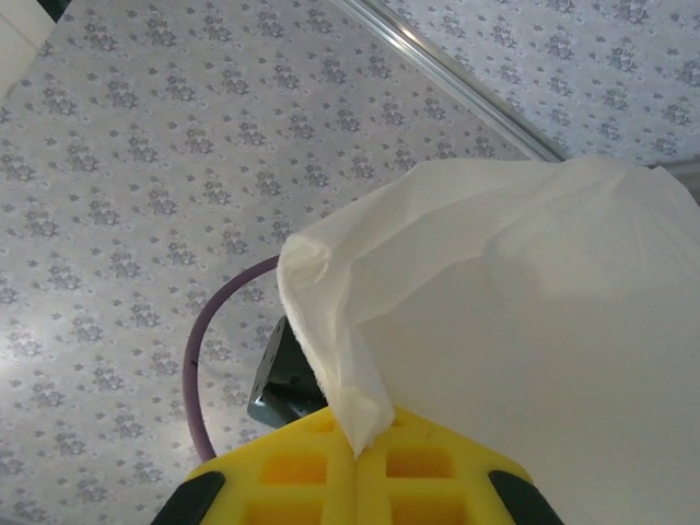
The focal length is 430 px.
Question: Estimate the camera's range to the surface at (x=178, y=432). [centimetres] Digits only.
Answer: 71.6

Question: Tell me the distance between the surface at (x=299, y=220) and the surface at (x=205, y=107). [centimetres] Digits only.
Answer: 23.9

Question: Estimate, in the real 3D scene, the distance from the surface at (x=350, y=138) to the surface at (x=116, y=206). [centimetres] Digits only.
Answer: 40.5

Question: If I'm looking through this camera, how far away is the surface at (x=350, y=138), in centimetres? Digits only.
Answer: 76.9

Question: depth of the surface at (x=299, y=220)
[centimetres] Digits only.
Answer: 75.2

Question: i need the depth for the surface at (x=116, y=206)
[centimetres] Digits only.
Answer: 66.6

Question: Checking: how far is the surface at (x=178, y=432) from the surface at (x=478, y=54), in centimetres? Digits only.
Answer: 82.5

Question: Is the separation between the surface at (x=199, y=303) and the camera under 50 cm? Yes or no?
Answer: no

